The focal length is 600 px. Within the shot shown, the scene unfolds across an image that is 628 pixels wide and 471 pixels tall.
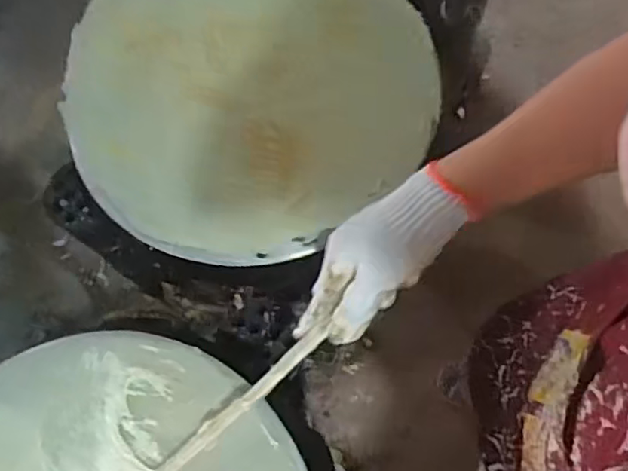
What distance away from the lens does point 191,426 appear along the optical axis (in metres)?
0.53

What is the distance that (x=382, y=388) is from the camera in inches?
54.73

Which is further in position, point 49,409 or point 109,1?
point 109,1

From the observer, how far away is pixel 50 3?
1927 mm

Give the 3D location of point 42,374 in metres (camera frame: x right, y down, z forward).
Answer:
(-0.251, 0.128, 0.560)

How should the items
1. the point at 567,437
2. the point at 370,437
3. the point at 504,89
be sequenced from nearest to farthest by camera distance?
the point at 567,437, the point at 370,437, the point at 504,89

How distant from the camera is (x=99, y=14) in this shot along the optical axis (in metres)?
0.68

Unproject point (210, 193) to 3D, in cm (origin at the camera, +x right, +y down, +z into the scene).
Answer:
(-10.4, -4.3, 60.8)

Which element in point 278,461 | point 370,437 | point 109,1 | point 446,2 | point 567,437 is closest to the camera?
point 567,437

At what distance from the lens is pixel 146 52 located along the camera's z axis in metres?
0.68

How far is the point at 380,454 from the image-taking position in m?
1.33

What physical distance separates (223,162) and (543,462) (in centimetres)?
40.3

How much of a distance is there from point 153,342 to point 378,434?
88.1 cm

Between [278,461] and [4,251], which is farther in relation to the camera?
[4,251]

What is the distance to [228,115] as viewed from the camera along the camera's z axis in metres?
0.64

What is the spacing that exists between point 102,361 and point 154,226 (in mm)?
135

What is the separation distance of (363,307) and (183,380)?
192mm

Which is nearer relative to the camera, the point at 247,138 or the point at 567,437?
the point at 567,437

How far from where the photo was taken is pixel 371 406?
133.1cm

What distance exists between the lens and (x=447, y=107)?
5.016 feet

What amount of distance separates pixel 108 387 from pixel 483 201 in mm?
366

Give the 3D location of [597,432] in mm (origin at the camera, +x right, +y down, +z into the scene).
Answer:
(194, 135, 407)

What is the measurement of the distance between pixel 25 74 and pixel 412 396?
4.967 ft
